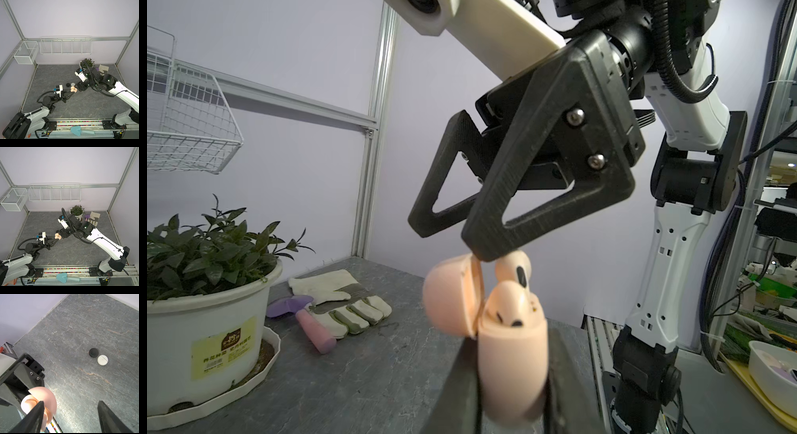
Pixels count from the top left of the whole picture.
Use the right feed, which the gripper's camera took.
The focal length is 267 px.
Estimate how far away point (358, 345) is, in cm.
46.9
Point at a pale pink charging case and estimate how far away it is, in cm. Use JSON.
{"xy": [512, 363], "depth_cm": 6.9}
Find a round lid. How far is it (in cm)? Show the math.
Location: (450, 297)
Opposite edges: (422, 290), (482, 297)
Size in pixels = sqrt((482 - 422)^2 + (297 - 290)^2) = 60 px
True size ≈ 1.9 cm
Depth = focal length * true size / size in pixels = 267 * 1.9 / 60 = 8.5 cm
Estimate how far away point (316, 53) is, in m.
0.629
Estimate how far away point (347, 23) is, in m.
0.694
